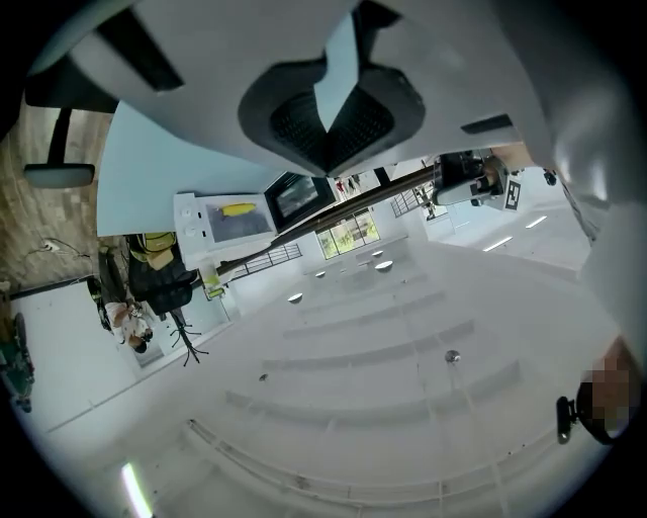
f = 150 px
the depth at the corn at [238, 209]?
approximately 0.66 m
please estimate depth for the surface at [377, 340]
approximately 3.30 m
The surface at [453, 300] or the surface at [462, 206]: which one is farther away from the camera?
the surface at [462, 206]
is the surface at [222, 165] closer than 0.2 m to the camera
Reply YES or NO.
NO
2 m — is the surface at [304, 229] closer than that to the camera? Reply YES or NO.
YES
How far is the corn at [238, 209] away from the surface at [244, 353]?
approximately 4.80 m
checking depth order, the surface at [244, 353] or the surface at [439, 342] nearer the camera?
the surface at [439, 342]
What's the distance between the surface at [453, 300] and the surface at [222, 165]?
approximately 4.82 m
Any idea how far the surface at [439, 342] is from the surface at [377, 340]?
approximately 1.41 m
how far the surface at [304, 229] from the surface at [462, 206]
approximately 5.59 m
